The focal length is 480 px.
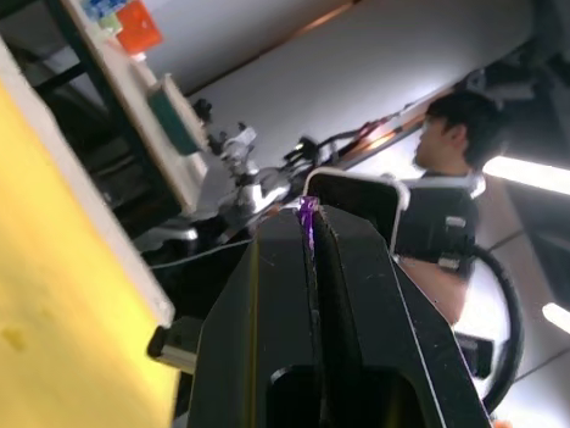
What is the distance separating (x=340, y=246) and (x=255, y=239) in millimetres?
14

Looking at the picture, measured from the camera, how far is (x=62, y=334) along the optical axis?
36.2cm

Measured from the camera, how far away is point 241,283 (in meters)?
0.07

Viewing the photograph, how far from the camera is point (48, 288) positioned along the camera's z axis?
0.38 meters

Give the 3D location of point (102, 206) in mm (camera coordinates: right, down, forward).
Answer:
(-246, -10, 640)

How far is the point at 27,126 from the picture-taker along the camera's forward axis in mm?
523

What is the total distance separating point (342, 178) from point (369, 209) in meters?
0.02

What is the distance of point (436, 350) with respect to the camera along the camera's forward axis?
0.06 m

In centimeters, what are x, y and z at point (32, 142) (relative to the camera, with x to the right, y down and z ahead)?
(-28.1, -8.0, 51.6)

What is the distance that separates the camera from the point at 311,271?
0.08 metres

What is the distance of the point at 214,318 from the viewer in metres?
0.07

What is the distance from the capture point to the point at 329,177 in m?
0.21

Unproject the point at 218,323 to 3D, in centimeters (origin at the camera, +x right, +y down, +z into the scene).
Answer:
(-0.9, 1.5, 6.6)

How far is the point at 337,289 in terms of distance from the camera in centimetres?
7.2

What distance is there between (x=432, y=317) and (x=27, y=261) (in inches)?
14.65
